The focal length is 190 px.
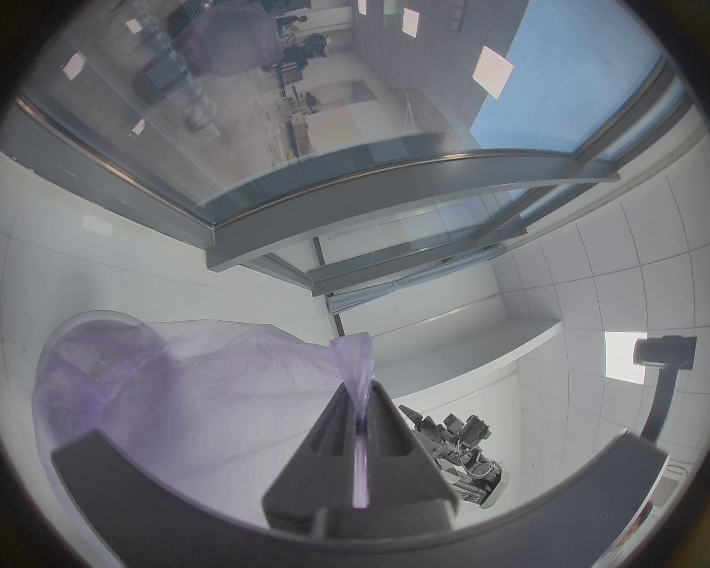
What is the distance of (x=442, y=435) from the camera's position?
1.092 feet

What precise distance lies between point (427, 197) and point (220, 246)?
71.4 cm

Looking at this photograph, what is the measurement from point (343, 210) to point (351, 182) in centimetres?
10.9

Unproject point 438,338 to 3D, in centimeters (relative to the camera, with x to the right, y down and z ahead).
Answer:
(133.5, 85.3, 285.6)

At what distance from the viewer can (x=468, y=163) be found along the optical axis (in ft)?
1.878

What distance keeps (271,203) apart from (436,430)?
79.4cm

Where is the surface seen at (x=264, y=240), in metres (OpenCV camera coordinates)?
(-0.287, -0.141, 0.580)

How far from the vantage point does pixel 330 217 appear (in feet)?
1.900

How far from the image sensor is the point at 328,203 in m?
0.584

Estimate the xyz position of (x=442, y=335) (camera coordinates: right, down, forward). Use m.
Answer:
(1.407, 0.817, 2.863)

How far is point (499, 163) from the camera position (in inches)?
22.36

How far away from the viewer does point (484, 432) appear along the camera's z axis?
1.010 feet

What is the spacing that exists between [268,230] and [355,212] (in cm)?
28.7

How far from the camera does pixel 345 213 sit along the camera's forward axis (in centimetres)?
57.6

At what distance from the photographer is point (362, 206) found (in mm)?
577

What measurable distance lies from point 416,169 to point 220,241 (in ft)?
2.376

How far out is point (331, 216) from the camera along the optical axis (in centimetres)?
57.9

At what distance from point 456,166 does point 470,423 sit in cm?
78.9
